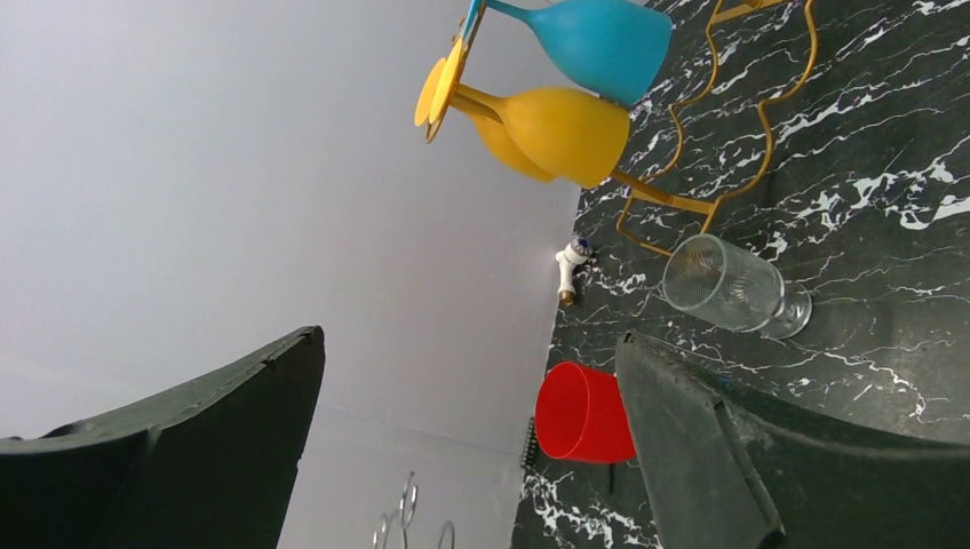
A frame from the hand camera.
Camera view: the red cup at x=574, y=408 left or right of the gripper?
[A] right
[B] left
[A] right
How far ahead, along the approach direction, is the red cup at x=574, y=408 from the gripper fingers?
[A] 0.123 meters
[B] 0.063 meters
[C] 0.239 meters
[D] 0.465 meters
[A] 0.123 meters
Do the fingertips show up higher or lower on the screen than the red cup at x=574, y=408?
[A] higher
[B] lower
[A] higher
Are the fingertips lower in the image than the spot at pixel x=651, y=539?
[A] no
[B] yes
[A] no
